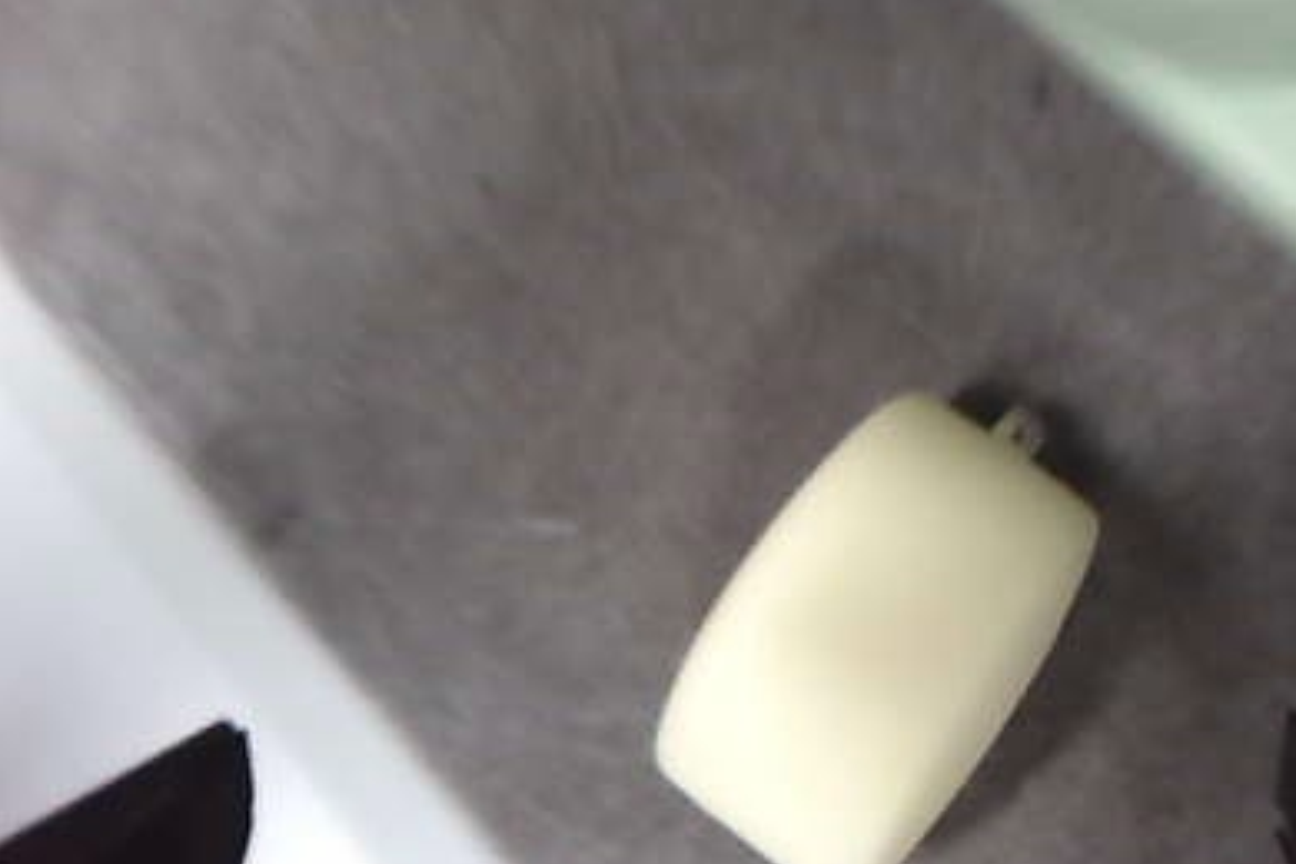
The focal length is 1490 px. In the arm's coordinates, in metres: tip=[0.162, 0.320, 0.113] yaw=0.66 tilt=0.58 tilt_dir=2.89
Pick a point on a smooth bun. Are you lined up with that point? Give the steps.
Smooth bun: at (882, 649)
Spot straight below the gripper: (938, 699)
Gap right in the picture: about -0.007 m
Gap up in the picture: about 0.006 m
Picture right, in the arm's axes = (cos(yaw), sin(yaw)) = (cos(0.66), sin(0.66)) = (0.790, 0.613)
Picture up, in the arm's axes = (-sin(yaw), cos(yaw)) = (-0.613, 0.790)
Move = gap right * picture right + gap up * picture up = -0.007 * (0.790, 0.613) + 0.006 * (-0.613, 0.790) = (-0.009, 0.000) m
Target = tip + move = (0.162, 0.320) + (-0.009, 0.000) = (0.153, 0.320) m
Length of the move = sqrt((-0.009)^2 + 0.000^2) = 0.009 m
Lined up (within 0.02 m)? 0.009 < 0.02, so yes
